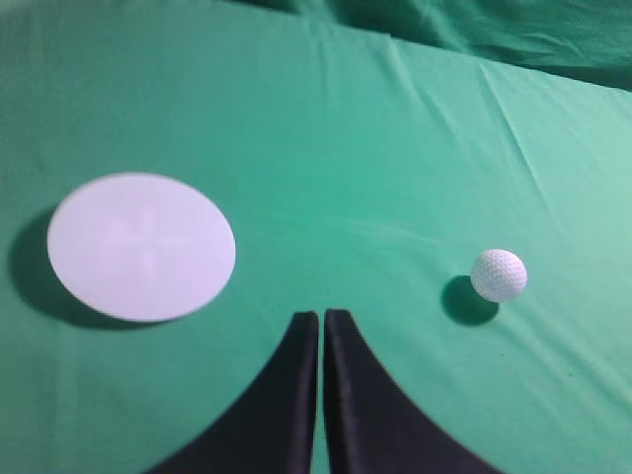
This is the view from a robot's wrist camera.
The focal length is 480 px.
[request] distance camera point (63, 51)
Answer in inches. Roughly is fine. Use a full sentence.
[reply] The distance from the camera to point (63, 51) is 18 inches.
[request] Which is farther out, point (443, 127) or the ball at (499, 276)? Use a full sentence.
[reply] In terms of distance to the camera, between point (443, 127) and the ball at (499, 276) the larger belongs to point (443, 127).
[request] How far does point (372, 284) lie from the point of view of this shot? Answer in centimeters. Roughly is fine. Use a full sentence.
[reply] From the lens, point (372, 284) is about 36 centimeters away.
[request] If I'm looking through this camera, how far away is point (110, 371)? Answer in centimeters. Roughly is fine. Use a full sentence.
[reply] Looking through the camera, point (110, 371) is about 27 centimeters away.
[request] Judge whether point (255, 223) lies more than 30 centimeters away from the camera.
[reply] Yes.
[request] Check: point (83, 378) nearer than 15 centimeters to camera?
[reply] No.
